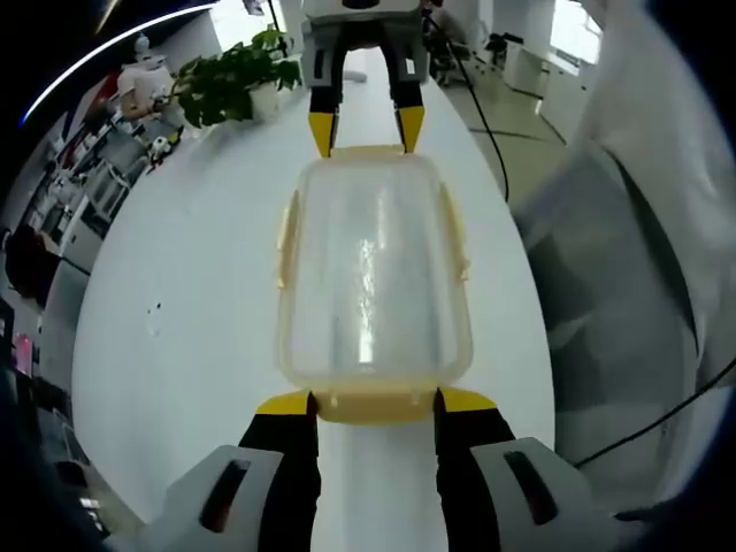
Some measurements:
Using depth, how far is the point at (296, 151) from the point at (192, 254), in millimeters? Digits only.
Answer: 288
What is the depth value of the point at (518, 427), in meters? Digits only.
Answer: 0.200
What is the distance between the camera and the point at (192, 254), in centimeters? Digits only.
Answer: 34.6
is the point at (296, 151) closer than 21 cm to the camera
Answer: No.
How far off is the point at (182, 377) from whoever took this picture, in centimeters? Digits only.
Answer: 25.0
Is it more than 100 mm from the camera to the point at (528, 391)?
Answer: Yes.
